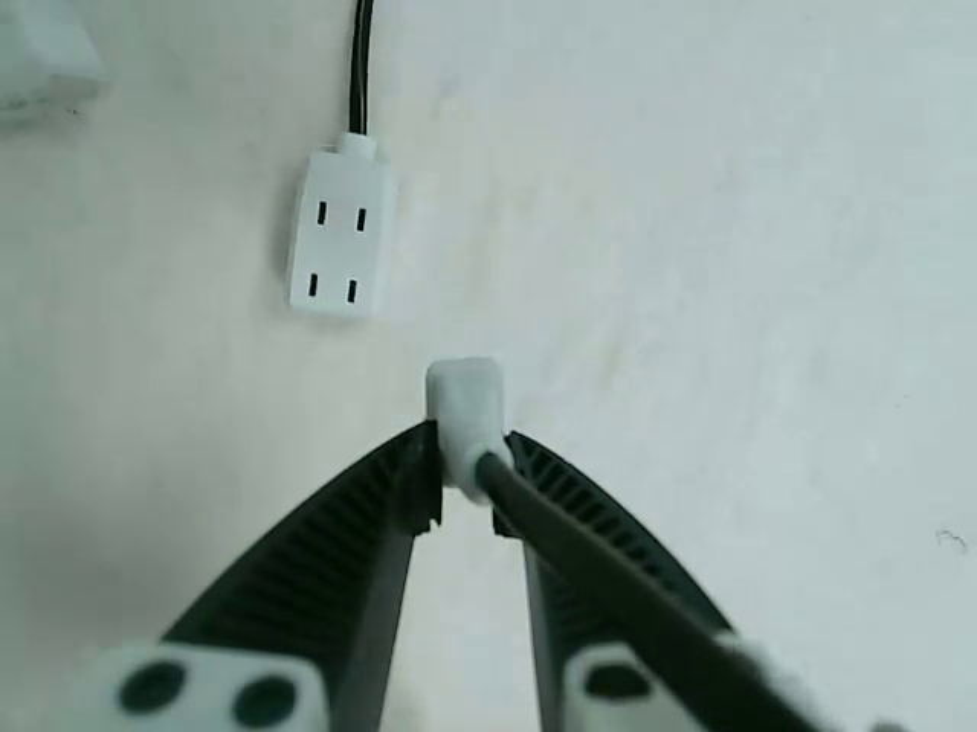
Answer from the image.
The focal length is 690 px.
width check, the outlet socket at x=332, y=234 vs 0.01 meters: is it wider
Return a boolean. true
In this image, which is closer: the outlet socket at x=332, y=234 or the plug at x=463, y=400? the plug
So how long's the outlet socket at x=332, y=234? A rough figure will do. approx. 6 centimeters
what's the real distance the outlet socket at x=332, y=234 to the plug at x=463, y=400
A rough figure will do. approx. 11 centimeters
